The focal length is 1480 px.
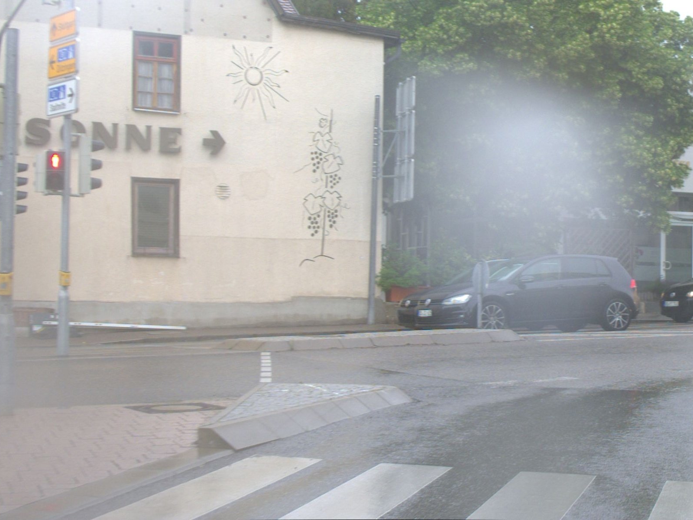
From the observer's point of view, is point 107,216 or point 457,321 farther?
point 107,216

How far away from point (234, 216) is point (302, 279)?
2034 mm

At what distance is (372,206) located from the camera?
33.1m

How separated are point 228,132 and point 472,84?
6.49 m

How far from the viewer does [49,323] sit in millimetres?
30039

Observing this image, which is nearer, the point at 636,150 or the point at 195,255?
the point at 195,255

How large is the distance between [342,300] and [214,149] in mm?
4351

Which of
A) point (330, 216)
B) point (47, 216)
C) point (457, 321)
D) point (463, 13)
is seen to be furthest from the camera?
point (463, 13)

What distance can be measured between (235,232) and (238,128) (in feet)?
7.38

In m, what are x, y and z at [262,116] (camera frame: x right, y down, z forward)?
(-1.81, -3.09, 32.16)

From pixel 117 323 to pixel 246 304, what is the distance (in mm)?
2842

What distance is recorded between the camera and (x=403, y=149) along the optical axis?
3474 cm

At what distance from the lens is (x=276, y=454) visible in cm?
1034

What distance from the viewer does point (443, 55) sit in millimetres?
34787

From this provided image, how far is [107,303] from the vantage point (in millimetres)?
30582

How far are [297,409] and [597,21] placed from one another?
2581cm

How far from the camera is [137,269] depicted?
30871mm

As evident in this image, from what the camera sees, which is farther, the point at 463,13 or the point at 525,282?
the point at 463,13

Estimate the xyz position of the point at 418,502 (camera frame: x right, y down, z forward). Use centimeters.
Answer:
(42, 140, 861)

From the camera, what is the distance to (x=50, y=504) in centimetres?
839

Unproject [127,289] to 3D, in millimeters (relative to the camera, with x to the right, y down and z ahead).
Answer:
(-4537, 600, 30802)

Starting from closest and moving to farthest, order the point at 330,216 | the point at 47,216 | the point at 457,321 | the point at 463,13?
the point at 457,321 → the point at 47,216 → the point at 330,216 → the point at 463,13

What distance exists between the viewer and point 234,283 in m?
31.8
